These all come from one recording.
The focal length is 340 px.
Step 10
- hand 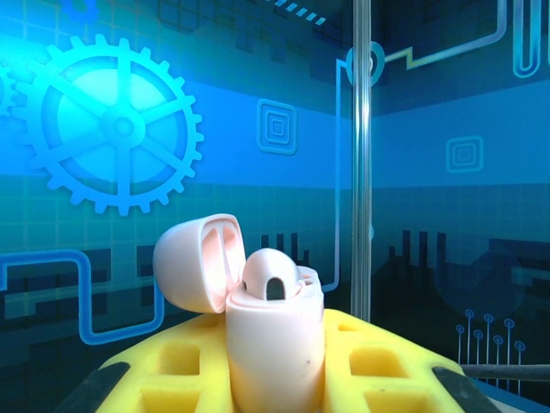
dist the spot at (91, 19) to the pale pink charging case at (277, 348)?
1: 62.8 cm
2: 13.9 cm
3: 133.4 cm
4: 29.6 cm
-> 1
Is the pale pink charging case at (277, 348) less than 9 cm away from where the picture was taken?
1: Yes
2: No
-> 1
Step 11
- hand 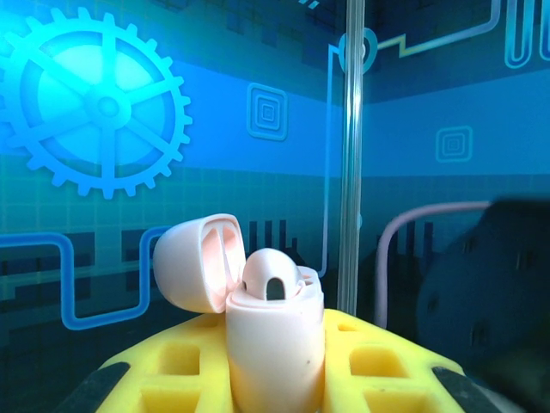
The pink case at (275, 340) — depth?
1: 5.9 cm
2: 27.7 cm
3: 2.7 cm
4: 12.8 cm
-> 1
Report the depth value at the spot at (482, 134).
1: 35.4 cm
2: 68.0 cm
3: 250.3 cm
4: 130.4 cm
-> 2
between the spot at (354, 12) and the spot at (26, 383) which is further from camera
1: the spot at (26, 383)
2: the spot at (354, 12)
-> 2
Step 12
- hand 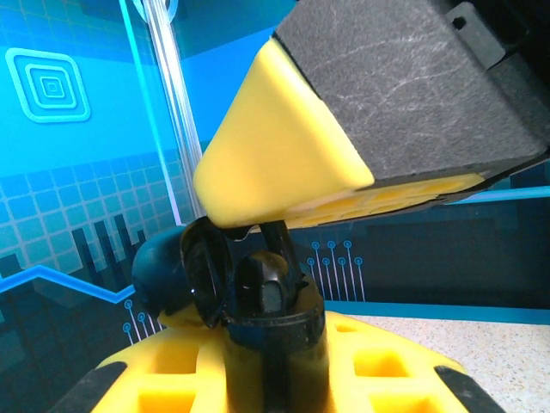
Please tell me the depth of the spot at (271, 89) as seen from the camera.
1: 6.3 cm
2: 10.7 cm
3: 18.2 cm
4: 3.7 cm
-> 1
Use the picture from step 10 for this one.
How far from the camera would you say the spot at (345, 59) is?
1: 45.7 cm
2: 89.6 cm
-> 2
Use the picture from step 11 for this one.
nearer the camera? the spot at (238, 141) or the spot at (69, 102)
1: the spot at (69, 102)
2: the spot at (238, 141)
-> 1
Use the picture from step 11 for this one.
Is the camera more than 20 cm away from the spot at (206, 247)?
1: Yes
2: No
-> 2
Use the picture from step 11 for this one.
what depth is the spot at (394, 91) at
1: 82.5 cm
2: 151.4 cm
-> 1
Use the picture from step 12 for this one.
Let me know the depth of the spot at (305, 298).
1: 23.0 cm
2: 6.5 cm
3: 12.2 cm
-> 2
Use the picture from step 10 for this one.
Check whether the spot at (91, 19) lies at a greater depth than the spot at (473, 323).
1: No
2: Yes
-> 1
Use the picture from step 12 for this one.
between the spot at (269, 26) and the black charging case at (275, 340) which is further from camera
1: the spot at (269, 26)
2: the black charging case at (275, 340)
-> 1
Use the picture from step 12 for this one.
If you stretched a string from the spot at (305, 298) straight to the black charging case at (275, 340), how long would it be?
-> 1.2 cm
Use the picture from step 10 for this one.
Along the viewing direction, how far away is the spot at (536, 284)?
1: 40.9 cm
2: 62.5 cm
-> 2
